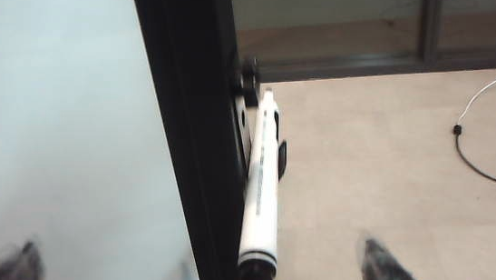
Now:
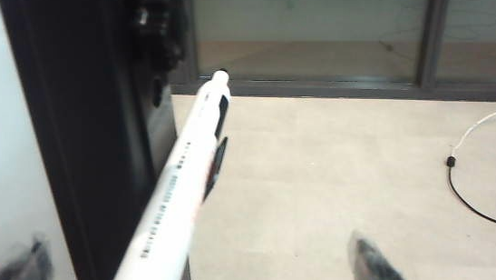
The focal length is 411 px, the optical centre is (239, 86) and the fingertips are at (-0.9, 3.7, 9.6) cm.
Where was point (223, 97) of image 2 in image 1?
[275, 112]
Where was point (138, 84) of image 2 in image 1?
[237, 116]
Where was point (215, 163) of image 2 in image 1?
[280, 159]
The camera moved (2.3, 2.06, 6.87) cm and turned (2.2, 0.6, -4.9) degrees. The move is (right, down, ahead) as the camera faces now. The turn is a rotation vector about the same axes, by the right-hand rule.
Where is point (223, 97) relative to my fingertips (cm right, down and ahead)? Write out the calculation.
Match in image 1: (275, 112)
Lens distortion: small
With the camera's turn undone = (275, 112) rotated by (-2.2, -0.6, 4.9) degrees = (268, 131)
Disparity in x = 268 - 223 = 45 px
Pixels from centre = 268 - 239 = 29 px
Depth = (focal length × move right - pixels from centre × move ahead) / disparity = (411 × 2.3 - 29 × 6.87) / 45 = (945.3 - 199.23) / 45 = 746.07 / 45 = 16.6 cm
Right of the camera = (x - centre x) × depth / focal length = (223 - 239) × 16.6 / 411 = -0.6 cm
Down from the camera = (y - centre y) × depth / focal length = (97 - 86) × 16.6 / 411 = 0.4 cm
From the fingertips = (right, down, depth) - fingertips = (-0.6, 0.4, 16.6) - (-0.9, 3.7, 9.6) = (0.3, -3.3, 7.0) cm
Would the fingertips close on that exact spot? no
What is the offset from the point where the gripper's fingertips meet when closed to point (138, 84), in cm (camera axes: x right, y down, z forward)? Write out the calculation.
Match in image 1: (237, 116)
Lens distortion: small
With the camera's turn undone = (237, 116) rotated by (-2.2, -0.6, 4.9) degrees = (229, 131)
Disparity in x = 229 - 138 = 91 px
Pixels from centre = 229 - 239 = -10 px
Depth = (focal length × move right - pixels from centre × move ahead) / disparity = (411 × 2.3 - (-10) × 6.87) / 91 = (945.3 - (-68.7)) / 91 = 1014 / 91 = 11.1 cm
Right of the camera = (x - centre x) × depth / focal length = (138 - 239) × 11.1 / 411 = -2.7 cm
Down from the camera = (y - centre y) × depth / focal length = (84 - 86) × 11.1 / 411 = -0.1 cm
From the fingertips = (right, down, depth) - fingertips = (-2.7, -0.1, 11.1) - (-0.9, 3.7, 9.6) = (-1.8, -3.8, 1.5) cm
Would the fingertips close on that exact spot? no
